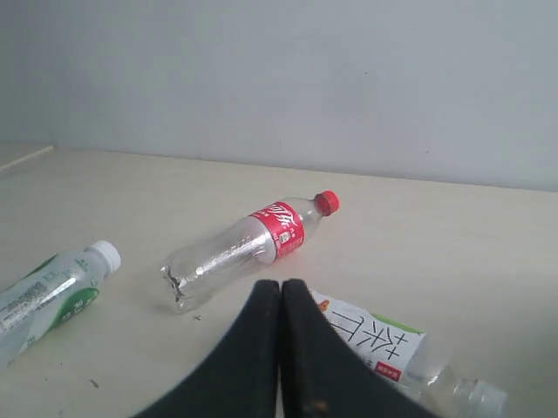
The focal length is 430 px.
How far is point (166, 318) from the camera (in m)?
0.447
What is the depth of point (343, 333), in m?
0.317
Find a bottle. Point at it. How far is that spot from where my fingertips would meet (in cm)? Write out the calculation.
Where the fingertips would meet: at (275, 306), depth ≈ 12.0 cm
Bottle: at (55, 292), depth ≈ 42.7 cm
Ahead = object depth - fingertip depth = 42.7 - 12.0 = 30.7 cm
Right of the fingertips ≈ -21.8 cm
Down from the fingertips ≈ 6.7 cm
Distance = √(ahead² + right² + down²) = √(30.7² + (-21.8)² + 6.7²) = 38.2 cm
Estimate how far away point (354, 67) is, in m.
0.642
